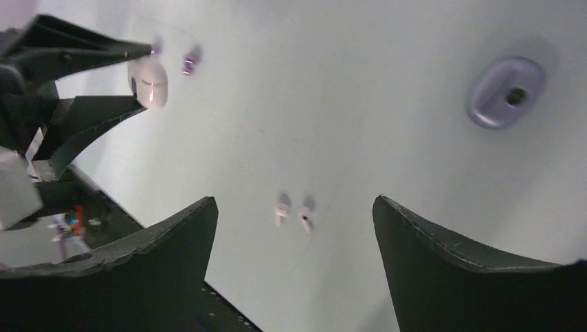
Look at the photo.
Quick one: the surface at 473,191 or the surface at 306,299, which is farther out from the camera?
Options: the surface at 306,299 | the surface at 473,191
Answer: the surface at 306,299
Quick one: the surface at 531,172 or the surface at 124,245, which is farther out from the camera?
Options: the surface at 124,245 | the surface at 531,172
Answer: the surface at 531,172
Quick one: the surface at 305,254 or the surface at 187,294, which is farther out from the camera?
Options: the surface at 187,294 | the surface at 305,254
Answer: the surface at 305,254
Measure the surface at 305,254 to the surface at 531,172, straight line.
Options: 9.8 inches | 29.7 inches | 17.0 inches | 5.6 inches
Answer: 9.8 inches
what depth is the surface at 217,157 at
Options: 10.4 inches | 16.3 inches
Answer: 16.3 inches
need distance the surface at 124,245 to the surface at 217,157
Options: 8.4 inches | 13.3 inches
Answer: 13.3 inches
